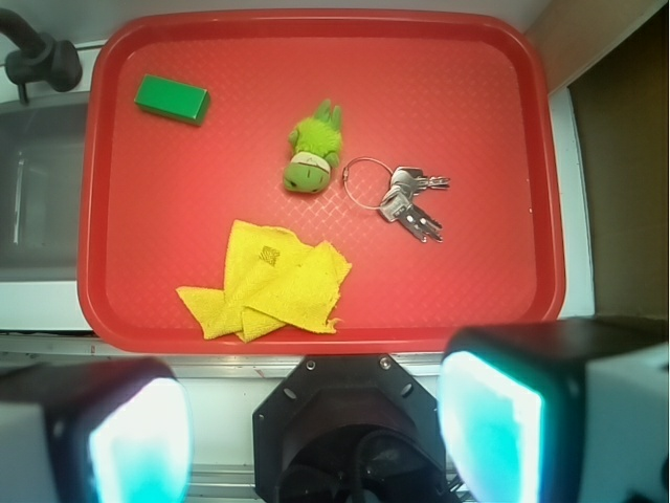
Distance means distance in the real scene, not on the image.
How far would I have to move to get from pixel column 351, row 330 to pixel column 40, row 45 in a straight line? 36.2 cm.
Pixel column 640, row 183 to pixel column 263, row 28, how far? 34.2 cm.
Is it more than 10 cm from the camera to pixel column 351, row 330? Yep.
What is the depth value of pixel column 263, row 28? 30.1 cm.
